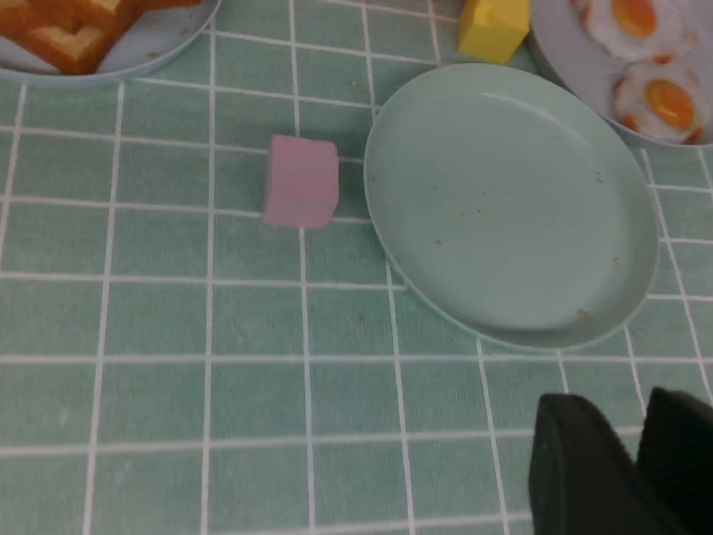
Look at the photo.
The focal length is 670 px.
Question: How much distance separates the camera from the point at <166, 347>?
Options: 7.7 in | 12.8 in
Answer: 12.8 in

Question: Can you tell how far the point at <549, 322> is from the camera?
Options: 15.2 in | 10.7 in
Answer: 15.2 in

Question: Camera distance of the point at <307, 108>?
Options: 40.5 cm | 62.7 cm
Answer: 40.5 cm

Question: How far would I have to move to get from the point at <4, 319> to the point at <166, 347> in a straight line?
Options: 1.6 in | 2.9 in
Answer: 2.9 in

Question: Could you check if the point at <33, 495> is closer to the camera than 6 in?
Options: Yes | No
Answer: No

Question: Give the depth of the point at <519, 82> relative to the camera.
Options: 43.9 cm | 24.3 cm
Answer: 43.9 cm

